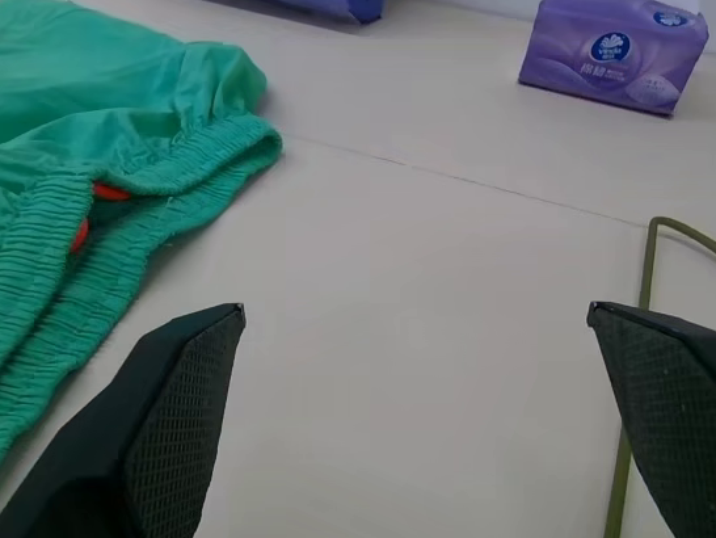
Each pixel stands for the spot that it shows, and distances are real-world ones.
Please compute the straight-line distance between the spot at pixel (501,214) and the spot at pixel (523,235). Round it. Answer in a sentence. That's roughly 0.02 metres.
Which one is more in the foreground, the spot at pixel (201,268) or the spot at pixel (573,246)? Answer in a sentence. I'd say the spot at pixel (201,268).
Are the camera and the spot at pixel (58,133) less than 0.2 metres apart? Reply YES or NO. NO
